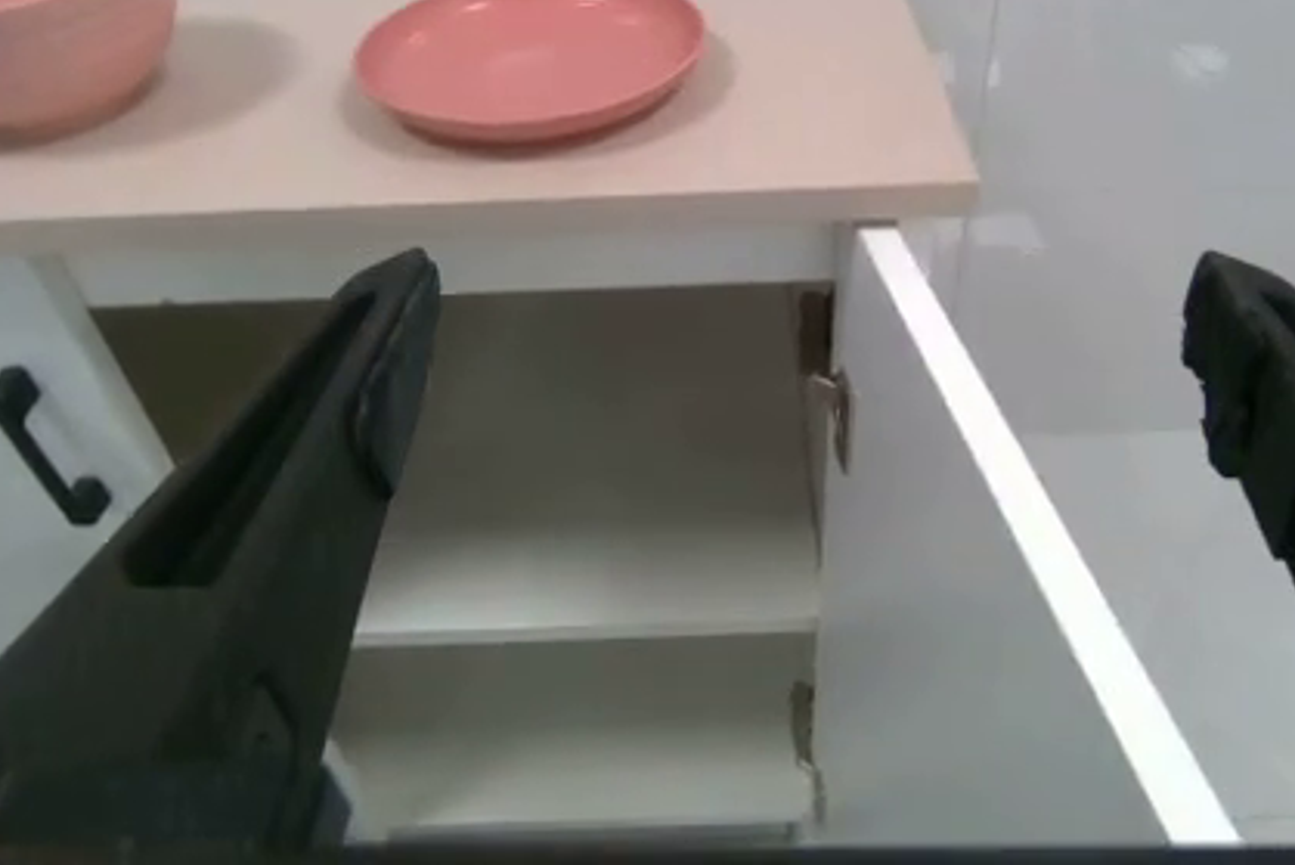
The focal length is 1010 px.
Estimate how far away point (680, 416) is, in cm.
80.2
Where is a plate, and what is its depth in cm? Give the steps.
Location: (528, 57)
Edge pixels: (357, 75), (703, 40)
Apparent span = sqrt((703 - 357)**2 + (75 - 40)**2) = 348 px
Actual span ~ 16.5 cm
Distance from the camera = focal length * actual span / apparent span = 1010 * 16.5 / 348 = 47.9 cm
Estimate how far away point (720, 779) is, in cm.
85.7
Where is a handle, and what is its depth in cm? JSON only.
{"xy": [82, 497], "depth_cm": 53.3}
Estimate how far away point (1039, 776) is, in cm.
31.8
